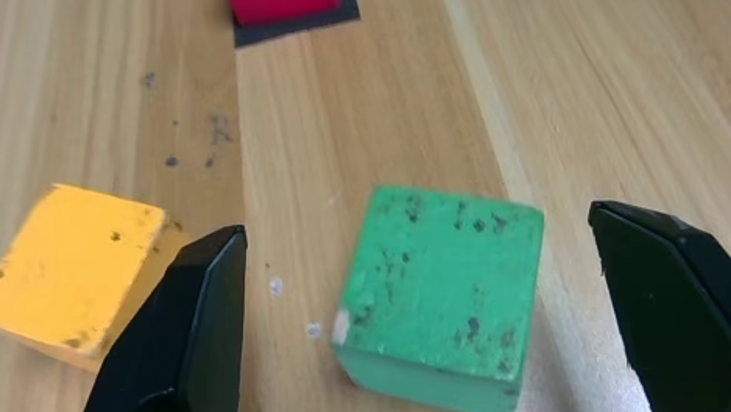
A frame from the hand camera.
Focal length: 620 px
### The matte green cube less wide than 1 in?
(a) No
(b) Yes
(a) No

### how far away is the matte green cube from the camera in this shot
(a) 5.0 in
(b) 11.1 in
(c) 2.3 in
(a) 5.0 in

